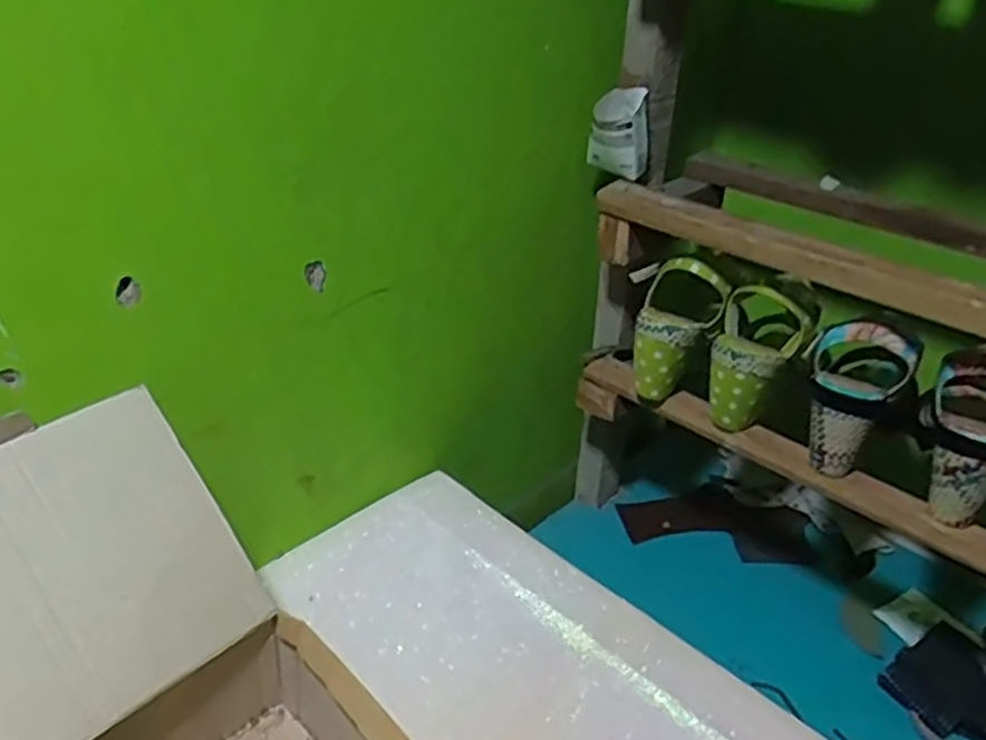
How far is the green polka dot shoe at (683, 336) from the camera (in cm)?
78.3
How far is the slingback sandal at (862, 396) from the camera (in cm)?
68.6
